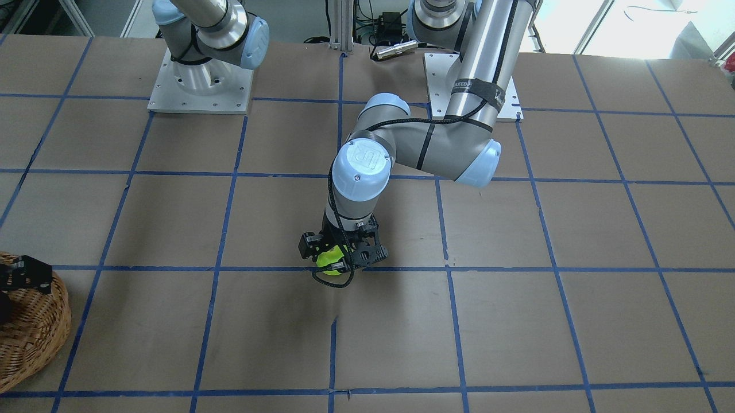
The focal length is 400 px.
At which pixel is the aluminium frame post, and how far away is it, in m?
(340, 11), 1.092 m
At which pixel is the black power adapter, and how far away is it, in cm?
(391, 20), 224.9 cm
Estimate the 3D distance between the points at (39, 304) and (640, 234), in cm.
128.1
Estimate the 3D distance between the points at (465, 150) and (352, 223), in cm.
20.4
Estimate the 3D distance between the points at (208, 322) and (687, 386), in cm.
93.2
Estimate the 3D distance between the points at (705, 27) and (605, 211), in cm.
230.8
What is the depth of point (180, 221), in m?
0.895
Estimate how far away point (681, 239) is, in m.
0.931
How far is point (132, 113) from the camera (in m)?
1.039
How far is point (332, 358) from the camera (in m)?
0.764
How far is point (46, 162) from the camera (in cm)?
94.7
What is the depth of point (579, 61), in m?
1.218
